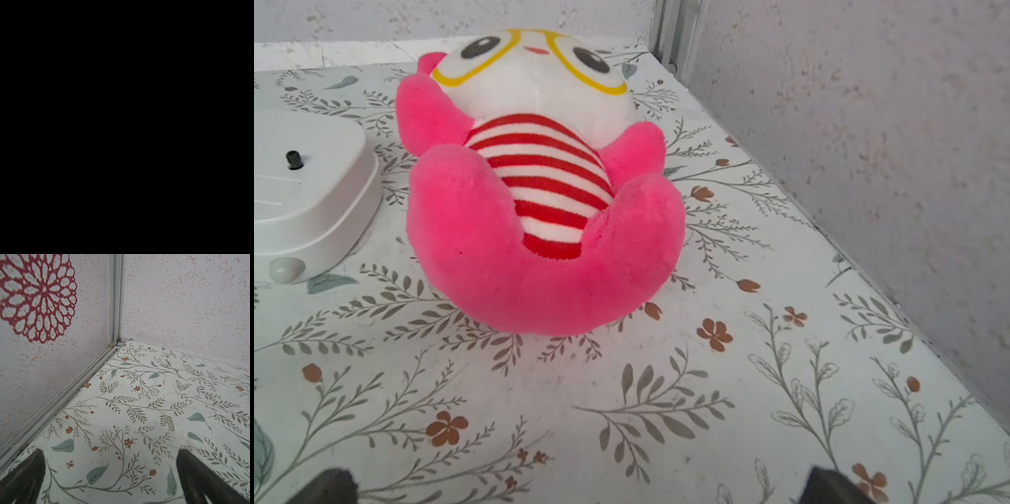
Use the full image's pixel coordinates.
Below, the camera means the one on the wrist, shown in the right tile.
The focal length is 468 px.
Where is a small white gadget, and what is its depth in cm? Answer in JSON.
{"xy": [262, 193], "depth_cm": 21.7}
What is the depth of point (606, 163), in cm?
23.8
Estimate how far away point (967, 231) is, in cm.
26.7
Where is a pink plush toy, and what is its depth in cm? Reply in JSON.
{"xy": [541, 186], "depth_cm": 19.2}
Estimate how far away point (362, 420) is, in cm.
18.5
